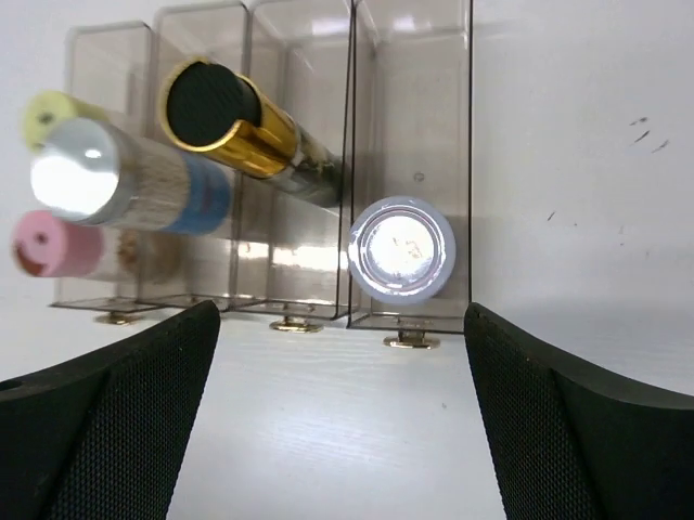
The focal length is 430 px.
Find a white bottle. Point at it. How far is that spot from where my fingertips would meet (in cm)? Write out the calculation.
Where the fingertips would meet: at (339, 311), depth ~ 14.9 cm
White bottle: at (401, 247), depth ~ 23.5 cm
Forward = object depth - fingertip depth = 23.5 - 14.9 = 8.6 cm
Right of the fingertips ~ 3.1 cm
Down from the fingertips ~ -2.4 cm
Total distance = sqrt(forward**2 + right**2 + down**2) = sqrt(8.6**2 + 3.1**2 + (-2.4)**2) = 9.5 cm
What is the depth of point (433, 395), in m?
0.324
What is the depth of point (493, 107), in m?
0.319
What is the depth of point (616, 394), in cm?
6.9
